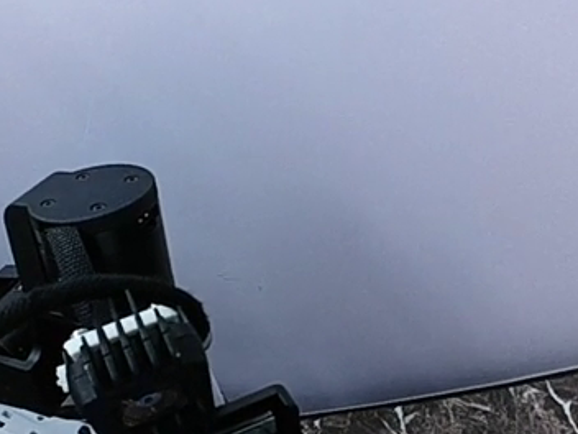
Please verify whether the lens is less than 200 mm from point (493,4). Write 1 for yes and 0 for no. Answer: 0
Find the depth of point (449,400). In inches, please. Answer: 21 in
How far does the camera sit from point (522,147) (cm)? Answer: 48 cm
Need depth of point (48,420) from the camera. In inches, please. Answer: 14 in
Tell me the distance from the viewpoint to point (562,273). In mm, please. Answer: 532 mm
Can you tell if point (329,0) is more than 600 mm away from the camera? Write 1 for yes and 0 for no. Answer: 0
